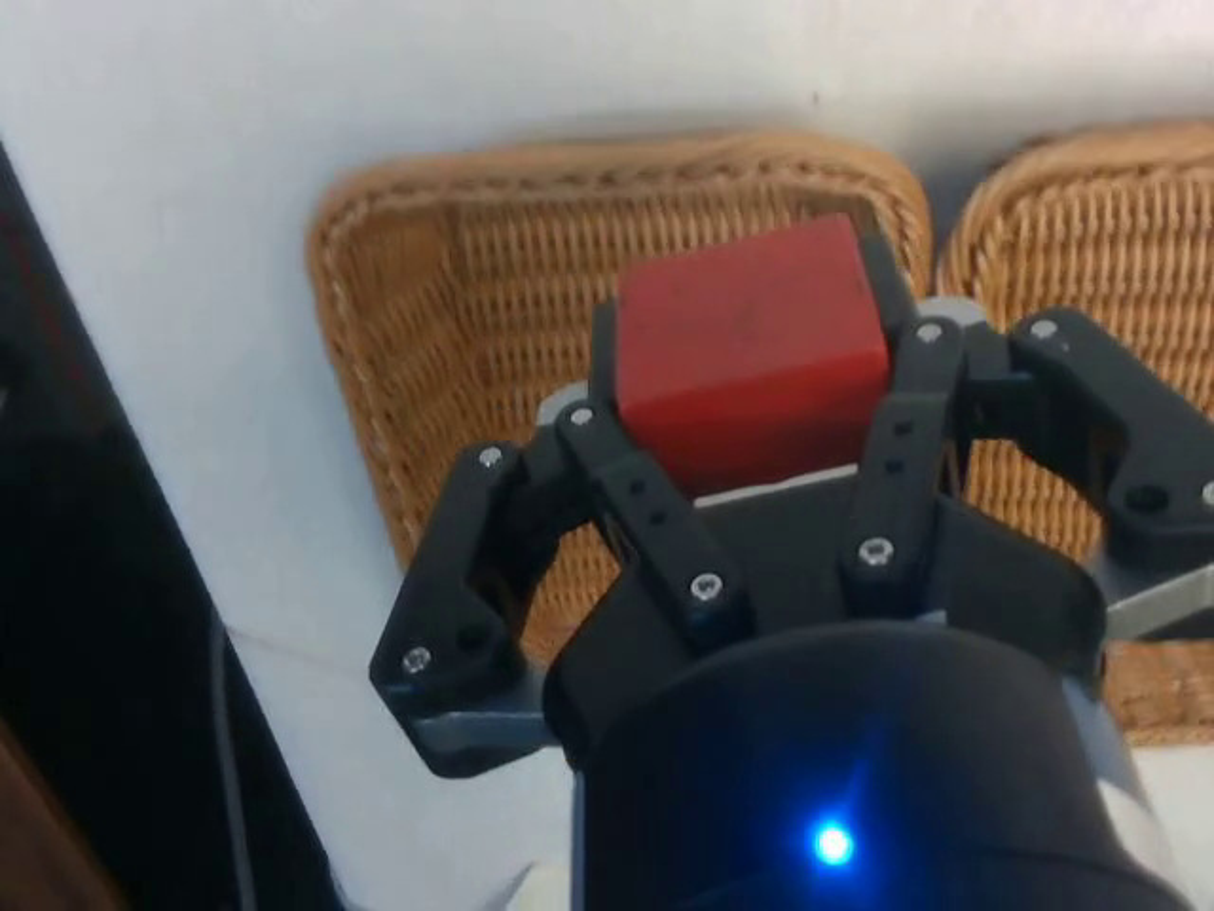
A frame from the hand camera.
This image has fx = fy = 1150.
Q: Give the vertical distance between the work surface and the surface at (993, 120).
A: approx. 0.0 cm
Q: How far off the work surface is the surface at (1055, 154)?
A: approx. 1.8 cm
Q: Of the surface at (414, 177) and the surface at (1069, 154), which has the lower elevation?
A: the surface at (1069, 154)
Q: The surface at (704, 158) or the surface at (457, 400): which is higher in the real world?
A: the surface at (704, 158)
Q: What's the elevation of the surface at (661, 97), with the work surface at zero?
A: approx. 0.0 cm
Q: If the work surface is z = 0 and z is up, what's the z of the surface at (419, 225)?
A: approx. 2.0 cm
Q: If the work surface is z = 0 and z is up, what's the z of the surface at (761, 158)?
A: approx. 6.1 cm
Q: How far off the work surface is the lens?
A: approx. 37.2 cm
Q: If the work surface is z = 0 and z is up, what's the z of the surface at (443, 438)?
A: approx. 3.2 cm
